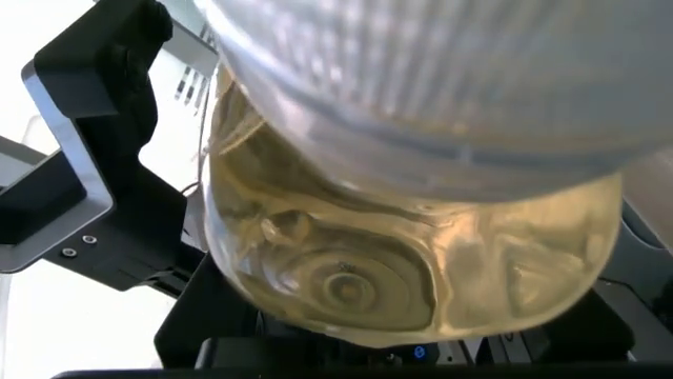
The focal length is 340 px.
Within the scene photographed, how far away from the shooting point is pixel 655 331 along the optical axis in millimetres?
847

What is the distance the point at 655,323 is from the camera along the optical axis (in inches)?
33.77

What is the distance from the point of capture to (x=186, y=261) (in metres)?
0.269

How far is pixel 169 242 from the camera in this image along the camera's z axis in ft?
0.839

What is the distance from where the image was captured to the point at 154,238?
0.809 feet
